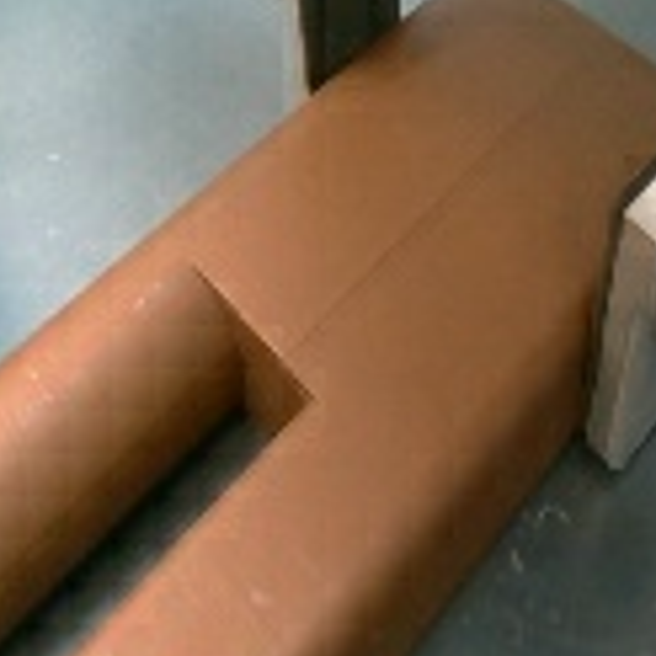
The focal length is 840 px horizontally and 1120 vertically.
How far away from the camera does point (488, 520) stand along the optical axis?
121 millimetres

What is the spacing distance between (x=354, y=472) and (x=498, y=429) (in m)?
0.02

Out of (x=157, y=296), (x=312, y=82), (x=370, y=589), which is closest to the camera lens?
(x=370, y=589)

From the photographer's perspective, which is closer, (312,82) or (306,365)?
(306,365)

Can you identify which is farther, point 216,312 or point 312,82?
point 312,82

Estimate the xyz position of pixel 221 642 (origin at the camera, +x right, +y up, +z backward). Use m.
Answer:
(-0.013, -0.029, -0.103)

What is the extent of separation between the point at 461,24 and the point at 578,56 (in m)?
0.02

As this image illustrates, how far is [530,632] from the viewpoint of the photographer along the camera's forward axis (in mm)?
119

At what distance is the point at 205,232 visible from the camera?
13.5 centimetres

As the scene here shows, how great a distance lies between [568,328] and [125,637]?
69mm

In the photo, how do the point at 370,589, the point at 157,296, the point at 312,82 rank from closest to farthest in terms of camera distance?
the point at 370,589, the point at 157,296, the point at 312,82

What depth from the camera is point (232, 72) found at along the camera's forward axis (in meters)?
0.18

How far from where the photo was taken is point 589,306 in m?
0.12

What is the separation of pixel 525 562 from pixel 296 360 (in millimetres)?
42

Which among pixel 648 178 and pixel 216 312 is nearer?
pixel 648 178

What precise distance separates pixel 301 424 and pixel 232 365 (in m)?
0.02

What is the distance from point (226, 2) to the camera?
0.20 m

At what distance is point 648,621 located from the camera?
11.7 cm

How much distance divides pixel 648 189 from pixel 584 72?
44 mm

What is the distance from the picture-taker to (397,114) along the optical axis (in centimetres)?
14.4

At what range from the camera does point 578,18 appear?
0.499ft

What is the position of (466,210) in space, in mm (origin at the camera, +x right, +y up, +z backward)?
(22, 14, -132)

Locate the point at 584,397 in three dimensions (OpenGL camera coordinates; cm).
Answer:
(4.1, -0.8, -12.9)
